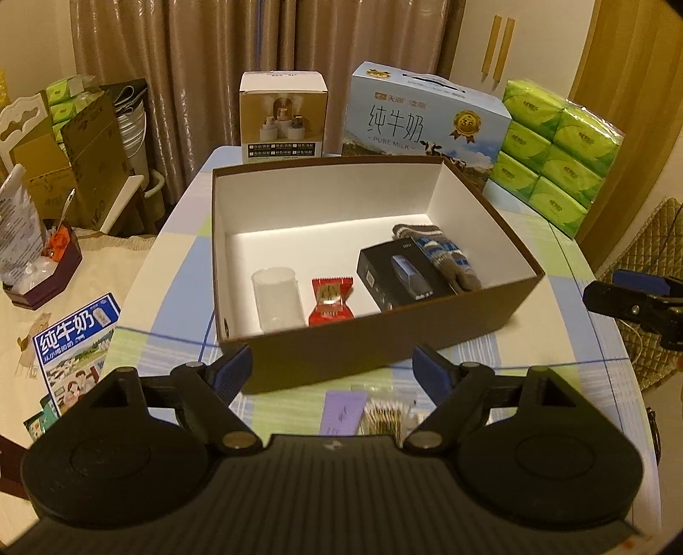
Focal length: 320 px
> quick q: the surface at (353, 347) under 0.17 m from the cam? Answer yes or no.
No
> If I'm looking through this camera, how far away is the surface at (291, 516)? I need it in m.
Depth: 0.040 m.
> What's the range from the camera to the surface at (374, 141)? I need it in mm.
About 522 mm.
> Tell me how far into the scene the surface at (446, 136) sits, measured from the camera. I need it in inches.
Estimated at 18.9 in.
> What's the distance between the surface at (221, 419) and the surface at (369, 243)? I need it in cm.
It comes to 42.0 cm.
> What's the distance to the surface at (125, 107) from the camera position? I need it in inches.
It's roughly 37.7 in from the lens.
